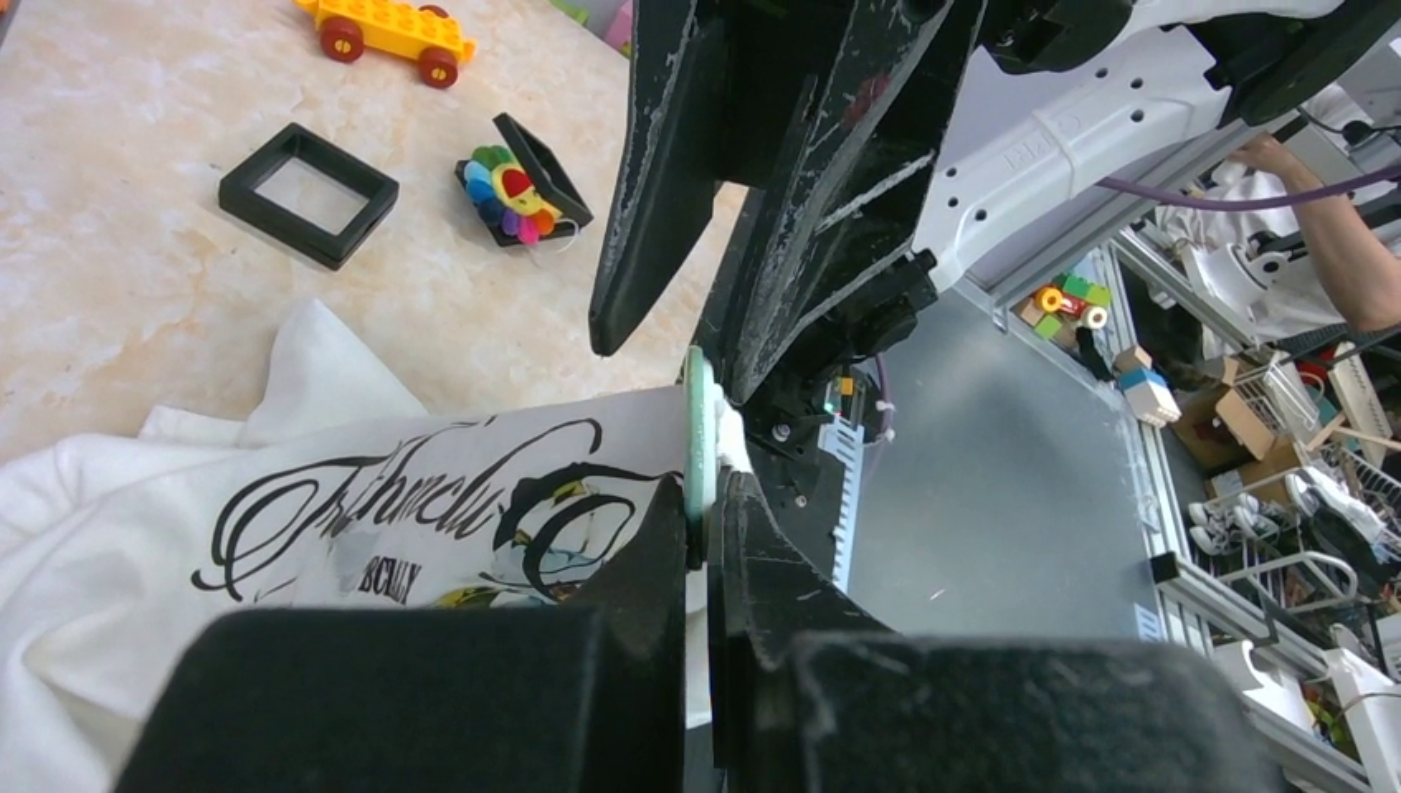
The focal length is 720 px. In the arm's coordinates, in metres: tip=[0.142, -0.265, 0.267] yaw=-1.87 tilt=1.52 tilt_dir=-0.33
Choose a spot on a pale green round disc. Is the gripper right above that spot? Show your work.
Pale green round disc: pixel (701, 413)
Where the gripper would land: (711, 489)
Error right in the picture ~ -0.016 m
Error up in the picture ~ -0.001 m
Picture right, in the arm's axes = (cos(yaw), sin(yaw)) = (cos(-1.87), sin(-1.87)) = (-0.295, -0.956)
Picture up, in the arm's axes = (-sin(yaw), cos(yaw)) = (0.956, -0.295)
Move = error right * picture right + error up * picture up = -0.016 * (-0.295, -0.956) + (-0.001) * (0.956, -0.295) = (0.004, 0.016) m
New position = tip + move = (0.142, -0.265) + (0.004, 0.016) = (0.146, -0.249) m
Distance to move = sqrt(0.004**2 + 0.016**2) = 0.016 m
Lined up (within 0.02 m)? 0.016 < 0.02, so yes
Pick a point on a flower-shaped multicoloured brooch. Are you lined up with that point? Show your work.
Flower-shaped multicoloured brooch: pixel (509, 179)
Where the gripper would land: (711, 489)
Error right in the picture ~ -0.038 m
Error up in the picture ~ 0.331 m
Picture right, in the arm's axes = (cos(yaw), sin(yaw)) = (cos(-1.87), sin(-1.87)) = (-0.295, -0.956)
Picture up, in the arm's axes = (-sin(yaw), cos(yaw)) = (0.956, -0.295)
Move = error right * picture right + error up * picture up = -0.038 * (-0.295, -0.956) + 0.331 * (0.956, -0.295) = (0.328, -0.061) m
New position = tip + move = (0.142, -0.265) + (0.328, -0.061) = (0.470, -0.326) m
Distance to move = sqrt(0.328**2 + (-0.061)**2) = 0.334 m
Lined up (within 0.02 m)? 0.334 >= 0.02, so no
